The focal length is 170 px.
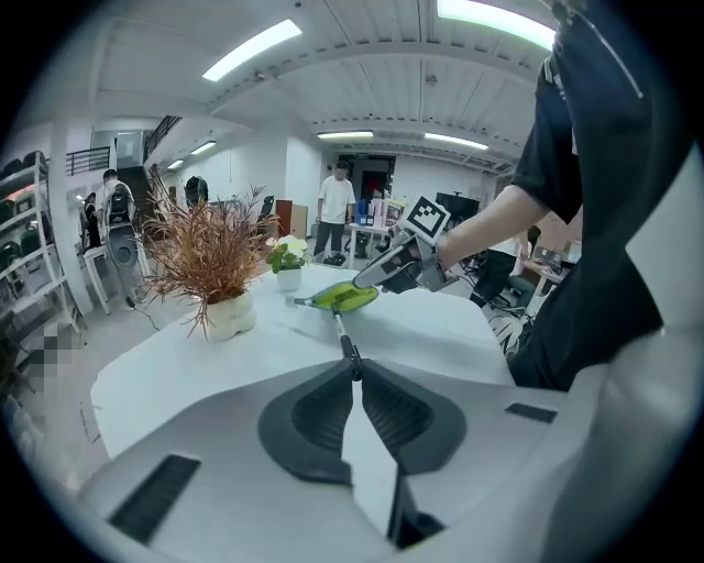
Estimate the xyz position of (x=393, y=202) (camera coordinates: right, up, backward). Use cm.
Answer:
(48.8, 92.3, -183.6)

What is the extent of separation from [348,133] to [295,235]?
235.4cm

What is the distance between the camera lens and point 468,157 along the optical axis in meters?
3.050

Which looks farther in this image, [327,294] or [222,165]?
[222,165]

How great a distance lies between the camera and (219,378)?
0.619 feet

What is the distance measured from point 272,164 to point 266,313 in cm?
360.9

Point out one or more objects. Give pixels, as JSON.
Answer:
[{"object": "pen", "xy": [344, 339]}]

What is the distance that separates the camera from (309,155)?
3128 millimetres

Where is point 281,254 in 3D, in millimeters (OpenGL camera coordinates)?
(-168, 61, -372)

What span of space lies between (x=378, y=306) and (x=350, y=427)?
291 millimetres

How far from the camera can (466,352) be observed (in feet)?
0.951

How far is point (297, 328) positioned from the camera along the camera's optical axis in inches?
12.56

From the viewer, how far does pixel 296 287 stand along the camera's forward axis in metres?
0.441

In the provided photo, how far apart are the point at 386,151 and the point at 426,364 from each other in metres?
4.833

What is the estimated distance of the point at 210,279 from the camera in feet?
0.658

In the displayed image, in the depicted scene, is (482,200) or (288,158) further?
(482,200)

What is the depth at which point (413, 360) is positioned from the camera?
273mm
